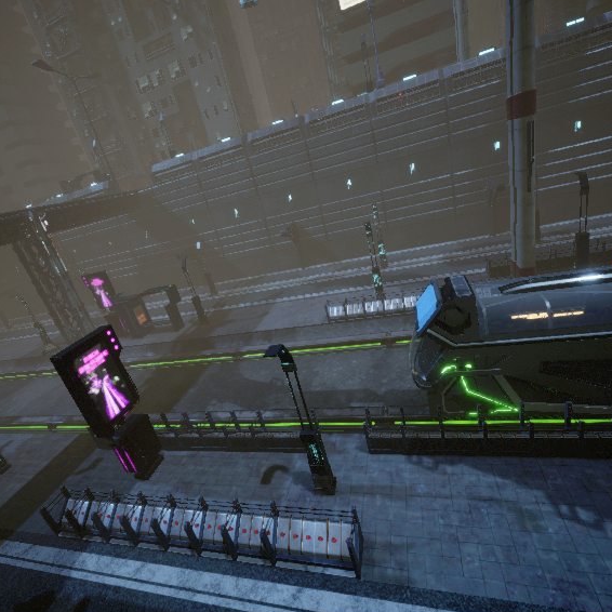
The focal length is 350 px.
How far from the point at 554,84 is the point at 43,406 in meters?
44.3

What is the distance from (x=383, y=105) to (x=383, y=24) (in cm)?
1372

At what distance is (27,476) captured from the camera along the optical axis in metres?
15.3

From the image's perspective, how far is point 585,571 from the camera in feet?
25.6

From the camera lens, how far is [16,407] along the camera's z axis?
81.7 feet

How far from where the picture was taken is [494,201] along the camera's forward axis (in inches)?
1174

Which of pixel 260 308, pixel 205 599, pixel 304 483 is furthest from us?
pixel 260 308

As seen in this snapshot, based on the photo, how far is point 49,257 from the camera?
92.1ft

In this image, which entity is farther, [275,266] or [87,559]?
[275,266]

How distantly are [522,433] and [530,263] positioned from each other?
508 inches

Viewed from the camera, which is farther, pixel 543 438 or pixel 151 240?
pixel 151 240

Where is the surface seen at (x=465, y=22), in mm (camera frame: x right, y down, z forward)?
(12742, -22747, 28632)

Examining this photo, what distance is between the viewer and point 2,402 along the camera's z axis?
1033 inches

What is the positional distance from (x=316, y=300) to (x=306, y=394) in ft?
34.9

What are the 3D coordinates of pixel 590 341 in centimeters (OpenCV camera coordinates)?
(816, 102, 1028)

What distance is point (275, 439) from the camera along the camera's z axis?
12950 millimetres

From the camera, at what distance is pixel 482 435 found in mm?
10881

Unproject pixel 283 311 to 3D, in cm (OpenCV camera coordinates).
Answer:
(-175, 48, 2670)

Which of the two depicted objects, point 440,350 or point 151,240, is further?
point 151,240

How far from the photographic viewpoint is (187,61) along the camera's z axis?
147 feet

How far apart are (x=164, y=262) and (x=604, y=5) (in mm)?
50623

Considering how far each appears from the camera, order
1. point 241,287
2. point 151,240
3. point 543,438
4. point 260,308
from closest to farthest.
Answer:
point 543,438
point 260,308
point 241,287
point 151,240

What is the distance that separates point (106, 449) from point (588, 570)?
57.6 feet
